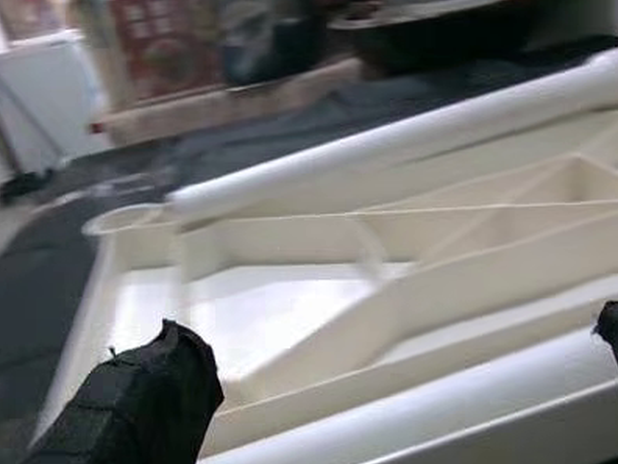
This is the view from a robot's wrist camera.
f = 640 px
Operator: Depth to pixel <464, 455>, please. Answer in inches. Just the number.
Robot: 7.5
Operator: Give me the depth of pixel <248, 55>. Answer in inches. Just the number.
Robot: 46.6
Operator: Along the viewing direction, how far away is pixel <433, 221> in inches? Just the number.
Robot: 15.0
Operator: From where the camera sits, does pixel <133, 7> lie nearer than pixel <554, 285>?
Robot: no
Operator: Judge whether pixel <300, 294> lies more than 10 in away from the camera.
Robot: yes
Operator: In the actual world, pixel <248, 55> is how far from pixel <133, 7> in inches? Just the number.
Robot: 8.2
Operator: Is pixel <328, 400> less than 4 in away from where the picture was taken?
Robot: no
